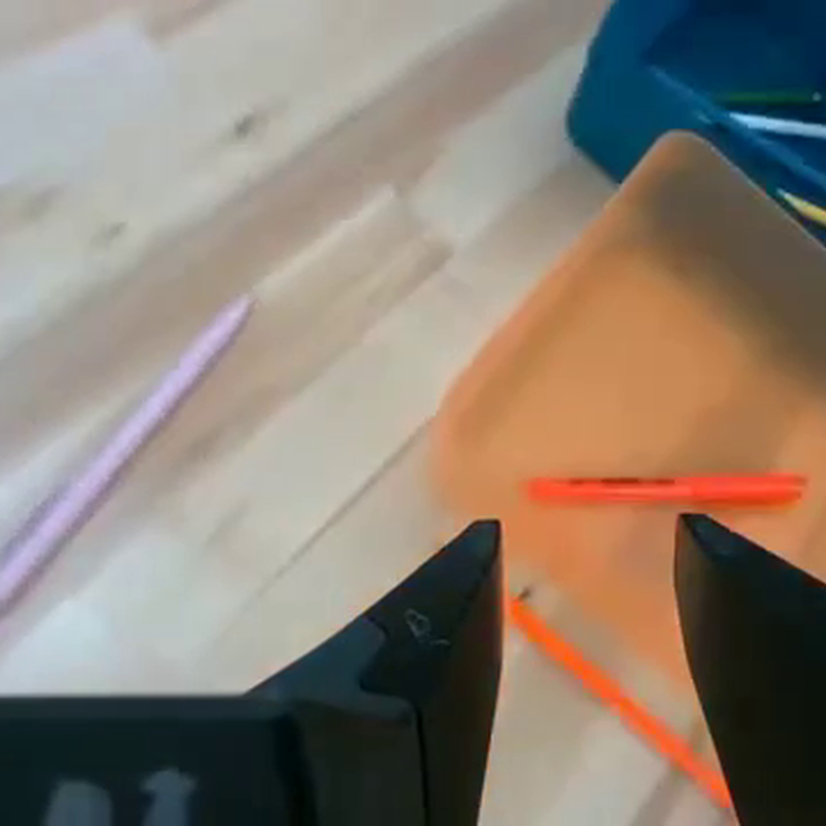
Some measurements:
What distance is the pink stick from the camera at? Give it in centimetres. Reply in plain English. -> Around 25.8 cm.
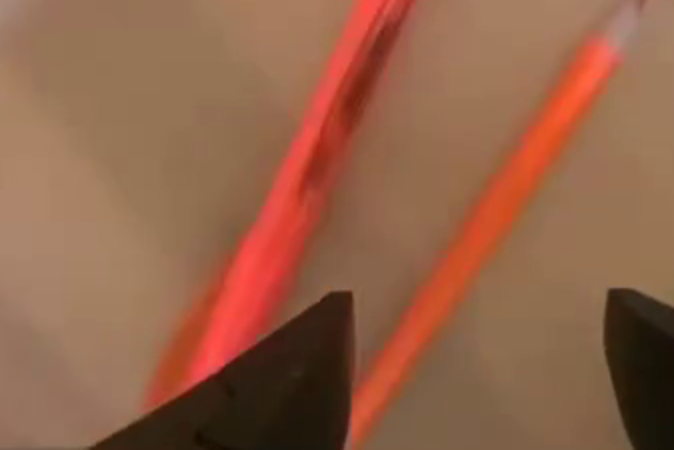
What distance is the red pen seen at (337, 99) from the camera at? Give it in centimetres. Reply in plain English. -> Around 12.7 cm.
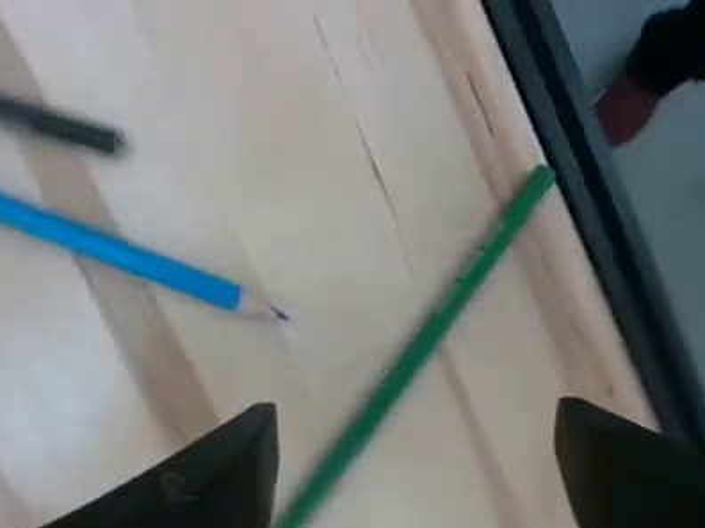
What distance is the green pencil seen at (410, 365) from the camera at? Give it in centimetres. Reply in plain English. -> Around 17.3 cm.
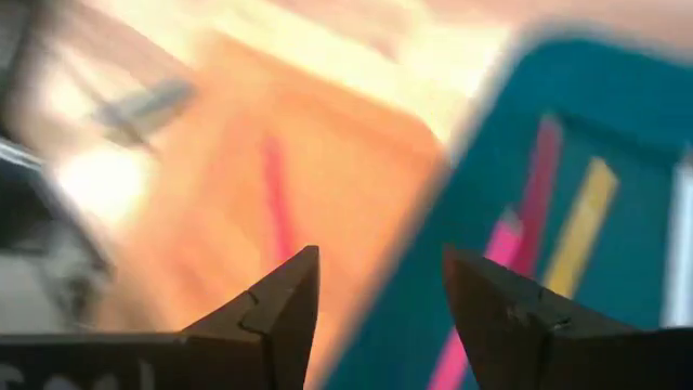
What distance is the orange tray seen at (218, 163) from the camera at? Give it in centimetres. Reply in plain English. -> Around 32.0 cm.
